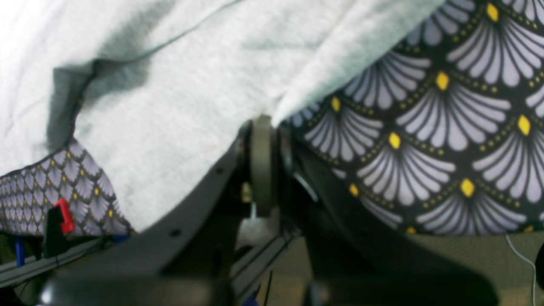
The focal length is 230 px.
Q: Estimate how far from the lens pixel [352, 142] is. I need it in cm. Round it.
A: 10 cm
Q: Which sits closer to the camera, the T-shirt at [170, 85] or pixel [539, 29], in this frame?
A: pixel [539, 29]
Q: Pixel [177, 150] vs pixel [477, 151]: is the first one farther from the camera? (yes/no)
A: yes
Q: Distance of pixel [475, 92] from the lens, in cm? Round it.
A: 8 cm
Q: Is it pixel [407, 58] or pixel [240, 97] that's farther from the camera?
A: pixel [240, 97]
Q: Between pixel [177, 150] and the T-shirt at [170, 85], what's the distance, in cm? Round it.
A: 4 cm
